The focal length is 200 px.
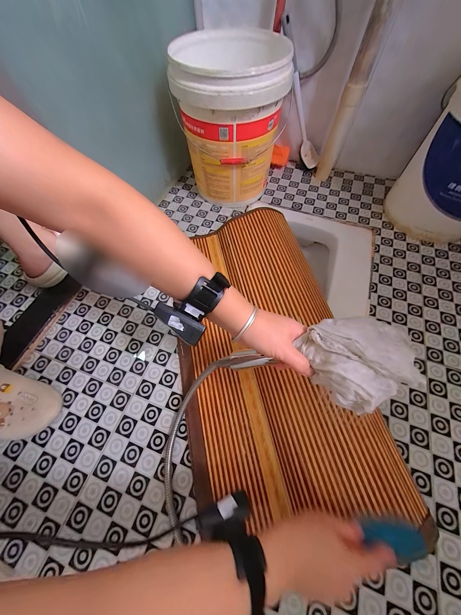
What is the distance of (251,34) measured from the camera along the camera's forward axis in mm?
489

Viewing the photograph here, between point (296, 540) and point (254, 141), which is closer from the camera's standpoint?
point (296, 540)

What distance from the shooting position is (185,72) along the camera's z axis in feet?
1.408

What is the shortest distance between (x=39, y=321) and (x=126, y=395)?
42.8cm

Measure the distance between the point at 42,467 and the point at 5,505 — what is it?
0.073 metres

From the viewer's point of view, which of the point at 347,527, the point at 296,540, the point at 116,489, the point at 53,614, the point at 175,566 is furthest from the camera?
the point at 116,489

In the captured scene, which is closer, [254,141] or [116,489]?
[116,489]

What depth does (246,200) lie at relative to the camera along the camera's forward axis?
68.6cm

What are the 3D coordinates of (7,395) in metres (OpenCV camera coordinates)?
(-0.430, 0.170, 0.391)

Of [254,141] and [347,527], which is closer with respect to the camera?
[347,527]

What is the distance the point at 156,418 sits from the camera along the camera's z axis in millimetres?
426

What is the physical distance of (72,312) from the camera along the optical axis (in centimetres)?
54.1

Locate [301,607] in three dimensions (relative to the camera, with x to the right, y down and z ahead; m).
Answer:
(0.109, 0.462, 0.313)

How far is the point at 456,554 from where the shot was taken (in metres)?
0.330

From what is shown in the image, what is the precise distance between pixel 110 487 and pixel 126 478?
30 mm

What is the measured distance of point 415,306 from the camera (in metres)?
0.529

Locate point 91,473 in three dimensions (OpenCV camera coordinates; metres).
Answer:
(-0.265, 0.316, 0.388)

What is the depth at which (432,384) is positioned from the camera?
443 mm

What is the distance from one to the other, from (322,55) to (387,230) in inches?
19.54

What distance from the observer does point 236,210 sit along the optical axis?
703mm

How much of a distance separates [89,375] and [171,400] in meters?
0.202

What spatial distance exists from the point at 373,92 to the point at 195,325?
0.925m

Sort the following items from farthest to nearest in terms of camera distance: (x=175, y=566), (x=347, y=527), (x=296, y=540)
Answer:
(x=347, y=527) → (x=296, y=540) → (x=175, y=566)
